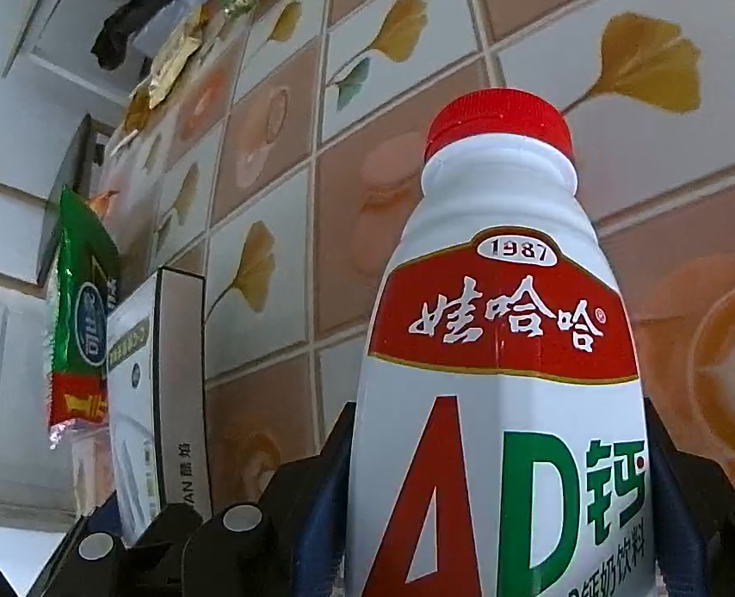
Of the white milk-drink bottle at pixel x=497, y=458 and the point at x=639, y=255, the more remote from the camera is the point at x=639, y=255.
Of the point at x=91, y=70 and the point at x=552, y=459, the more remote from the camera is the point at x=91, y=70.
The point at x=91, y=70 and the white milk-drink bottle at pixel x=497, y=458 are 1.609 m apart.
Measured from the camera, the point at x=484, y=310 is 0.089 m away.
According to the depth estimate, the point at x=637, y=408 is 0.086 m from the camera.
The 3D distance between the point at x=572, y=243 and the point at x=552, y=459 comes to 0.043 m.
